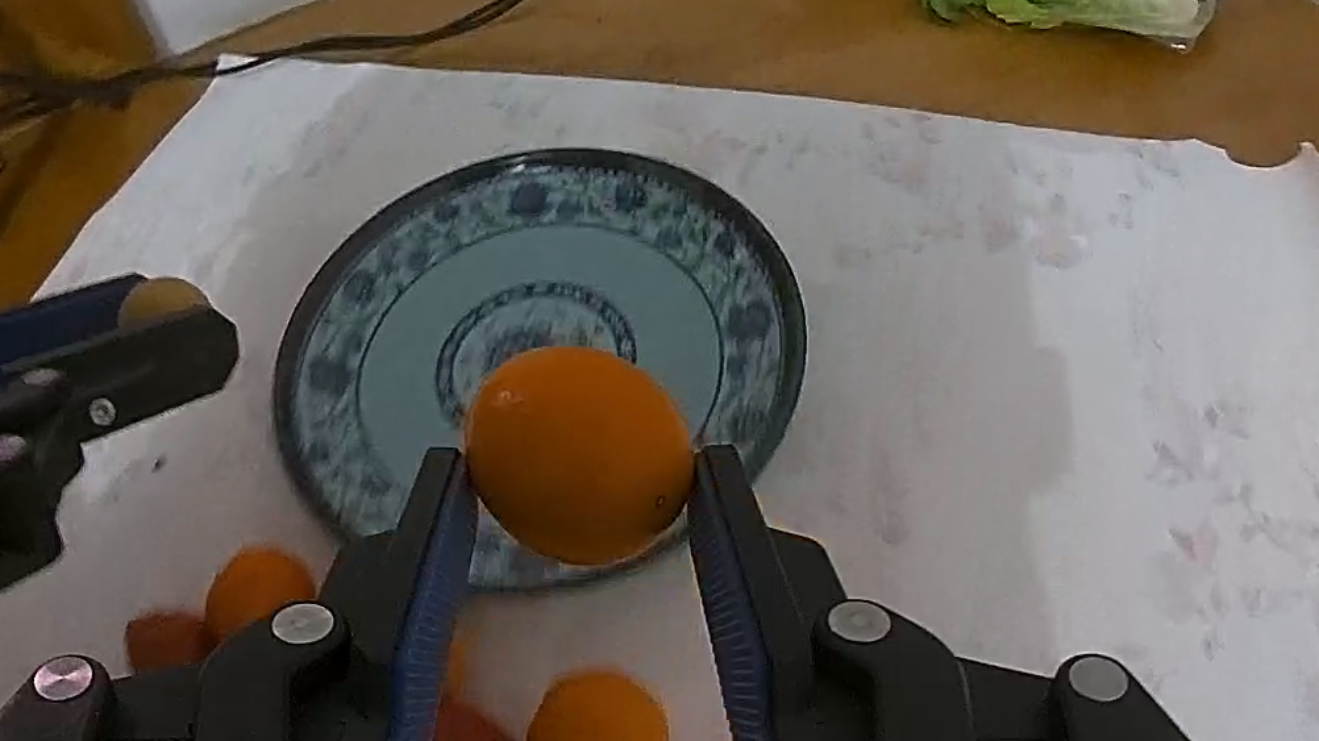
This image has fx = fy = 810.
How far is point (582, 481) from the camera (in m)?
0.103
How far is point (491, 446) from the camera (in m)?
0.110
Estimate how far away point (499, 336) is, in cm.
27.8
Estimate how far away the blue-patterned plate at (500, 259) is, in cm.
27.2
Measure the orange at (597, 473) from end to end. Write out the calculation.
Actual size ≈ 3.3 cm
Edges: (494, 371), (658, 534)
Size in pixels = √((658 - 494)² + (534 - 371)²) = 231 px
